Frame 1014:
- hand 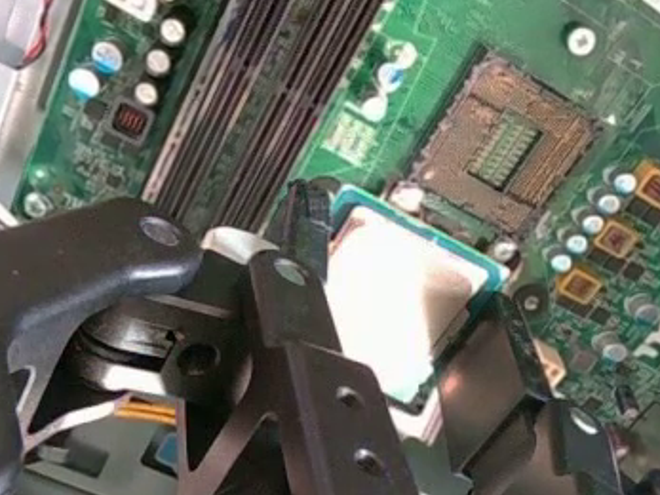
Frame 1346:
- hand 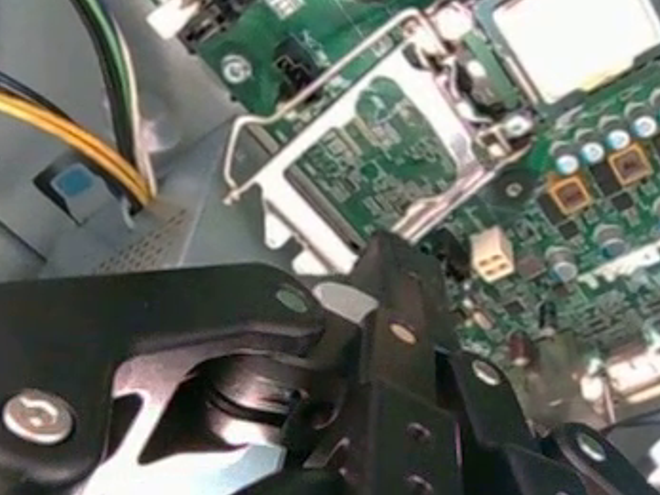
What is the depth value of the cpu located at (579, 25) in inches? 7.4
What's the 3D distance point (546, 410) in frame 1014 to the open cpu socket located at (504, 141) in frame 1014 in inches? 4.4
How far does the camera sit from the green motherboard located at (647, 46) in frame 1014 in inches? 8.1
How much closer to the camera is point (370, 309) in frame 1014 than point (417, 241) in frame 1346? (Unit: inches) 2.7
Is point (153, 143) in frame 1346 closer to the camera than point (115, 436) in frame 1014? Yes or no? Yes
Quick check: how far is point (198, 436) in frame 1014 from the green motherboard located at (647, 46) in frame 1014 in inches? 6.5
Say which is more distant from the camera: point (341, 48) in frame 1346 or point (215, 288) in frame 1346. point (341, 48) in frame 1346
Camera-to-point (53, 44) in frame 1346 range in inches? 8.9
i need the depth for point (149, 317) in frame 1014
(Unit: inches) 4.1
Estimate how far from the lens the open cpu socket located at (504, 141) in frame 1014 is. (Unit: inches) 8.5
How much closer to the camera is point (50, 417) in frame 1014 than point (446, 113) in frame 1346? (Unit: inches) 4.3
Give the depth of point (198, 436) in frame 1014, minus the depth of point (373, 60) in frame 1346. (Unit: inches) -3.8
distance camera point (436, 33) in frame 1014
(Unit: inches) 8.1
